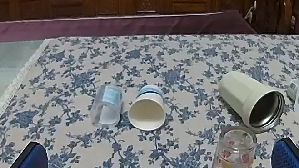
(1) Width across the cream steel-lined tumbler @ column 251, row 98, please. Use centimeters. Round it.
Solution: ~8 centimeters
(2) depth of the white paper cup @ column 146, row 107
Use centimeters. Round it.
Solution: ~52 centimeters
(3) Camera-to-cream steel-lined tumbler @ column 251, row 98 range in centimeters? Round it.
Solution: ~49 centimeters
